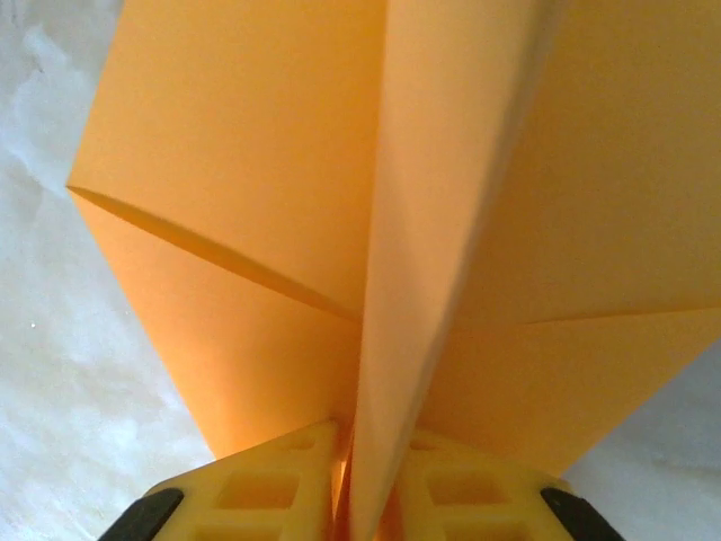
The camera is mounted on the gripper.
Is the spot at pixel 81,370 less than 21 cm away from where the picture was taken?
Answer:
Yep.
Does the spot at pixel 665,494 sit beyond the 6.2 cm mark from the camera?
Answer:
Yep.
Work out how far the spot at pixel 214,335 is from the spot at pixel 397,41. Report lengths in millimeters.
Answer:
Around 62 mm.
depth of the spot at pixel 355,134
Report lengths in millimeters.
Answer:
Around 72 mm.
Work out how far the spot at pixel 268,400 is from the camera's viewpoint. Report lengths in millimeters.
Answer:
Around 92 mm.
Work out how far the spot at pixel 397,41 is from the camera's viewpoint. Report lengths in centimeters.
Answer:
Around 6.3 cm.
